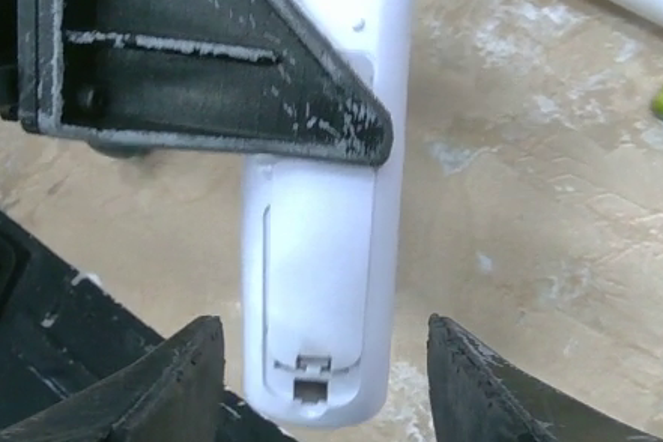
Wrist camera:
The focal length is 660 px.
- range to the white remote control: 0.173 m
